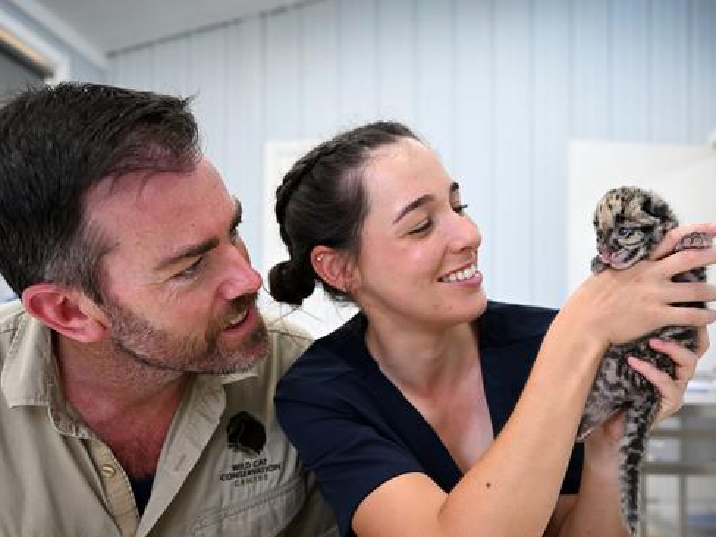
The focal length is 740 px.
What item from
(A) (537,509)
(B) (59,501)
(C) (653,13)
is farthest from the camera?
(C) (653,13)

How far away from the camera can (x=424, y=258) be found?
1200 millimetres

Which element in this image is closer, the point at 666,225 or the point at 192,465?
the point at 666,225

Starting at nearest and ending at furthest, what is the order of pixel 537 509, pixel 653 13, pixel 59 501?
pixel 537 509
pixel 59 501
pixel 653 13

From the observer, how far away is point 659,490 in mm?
4101

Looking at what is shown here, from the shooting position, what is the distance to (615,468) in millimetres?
1089

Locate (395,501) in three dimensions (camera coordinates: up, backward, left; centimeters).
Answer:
(-31, -100, -5)

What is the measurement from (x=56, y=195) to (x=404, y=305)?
0.56 metres

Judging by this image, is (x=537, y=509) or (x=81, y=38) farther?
(x=81, y=38)

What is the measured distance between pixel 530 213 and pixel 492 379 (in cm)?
360

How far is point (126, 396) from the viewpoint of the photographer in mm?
1232

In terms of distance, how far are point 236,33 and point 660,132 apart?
289 cm

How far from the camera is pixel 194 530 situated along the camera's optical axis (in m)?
1.22

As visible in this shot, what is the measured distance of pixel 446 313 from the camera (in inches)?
47.5

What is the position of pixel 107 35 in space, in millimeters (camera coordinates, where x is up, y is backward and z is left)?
(1548, -4973, 1665)

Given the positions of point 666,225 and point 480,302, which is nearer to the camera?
point 666,225

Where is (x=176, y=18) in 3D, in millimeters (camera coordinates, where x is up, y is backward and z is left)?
(1667, -4972, 1207)

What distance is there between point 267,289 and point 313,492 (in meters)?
0.39

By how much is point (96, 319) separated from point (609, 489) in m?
0.81

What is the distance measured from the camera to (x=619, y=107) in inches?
183

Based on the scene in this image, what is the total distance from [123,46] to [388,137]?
4375 millimetres

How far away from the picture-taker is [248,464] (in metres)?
1.27

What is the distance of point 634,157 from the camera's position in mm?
4332
